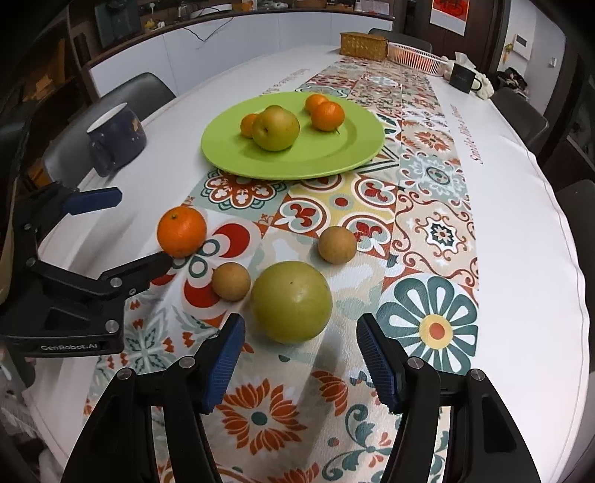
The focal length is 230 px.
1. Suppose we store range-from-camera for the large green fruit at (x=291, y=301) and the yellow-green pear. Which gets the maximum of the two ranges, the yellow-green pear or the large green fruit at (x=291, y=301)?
the yellow-green pear
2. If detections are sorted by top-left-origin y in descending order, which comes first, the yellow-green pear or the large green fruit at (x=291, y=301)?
the large green fruit
